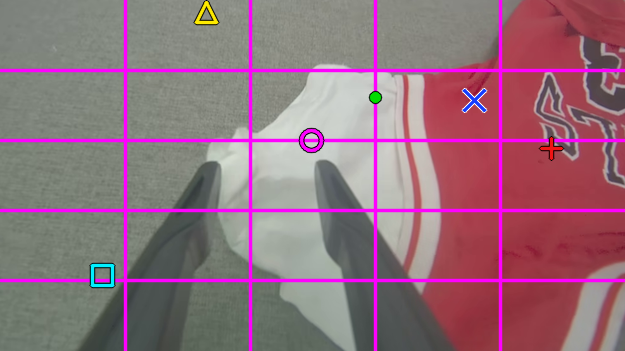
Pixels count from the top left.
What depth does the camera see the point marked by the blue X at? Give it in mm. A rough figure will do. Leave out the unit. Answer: 199
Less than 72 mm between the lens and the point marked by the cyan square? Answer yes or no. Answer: No.
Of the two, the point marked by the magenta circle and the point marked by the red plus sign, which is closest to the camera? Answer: point marked by the magenta circle
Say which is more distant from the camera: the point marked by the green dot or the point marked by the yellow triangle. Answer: point marked by the yellow triangle
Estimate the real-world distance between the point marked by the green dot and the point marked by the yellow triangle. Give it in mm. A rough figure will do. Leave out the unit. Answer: 142
